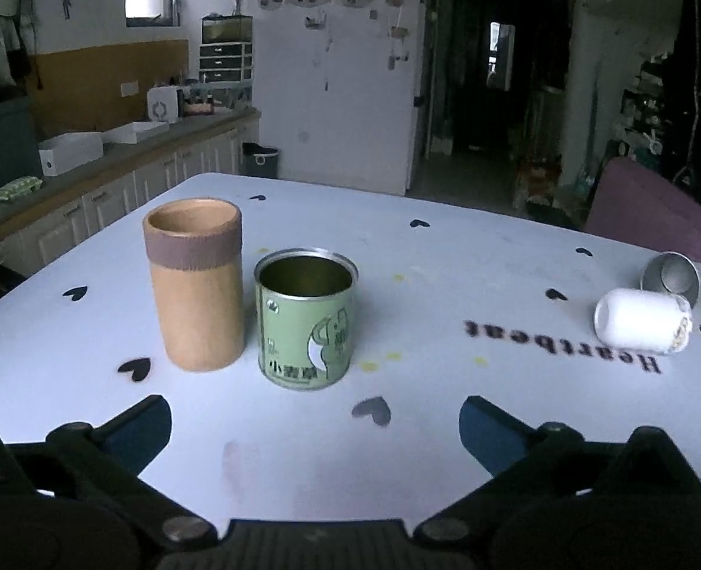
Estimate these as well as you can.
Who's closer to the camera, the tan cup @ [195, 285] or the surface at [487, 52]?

the tan cup @ [195, 285]

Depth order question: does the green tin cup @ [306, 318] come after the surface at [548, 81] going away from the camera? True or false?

false

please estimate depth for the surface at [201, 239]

0.9 ft

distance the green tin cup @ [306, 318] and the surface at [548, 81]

12.7 ft

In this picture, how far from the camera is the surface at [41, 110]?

5.4 ft

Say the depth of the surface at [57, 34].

5.2 ft

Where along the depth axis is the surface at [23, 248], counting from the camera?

4.0 ft

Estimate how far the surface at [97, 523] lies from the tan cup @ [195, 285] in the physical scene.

0.8 ft

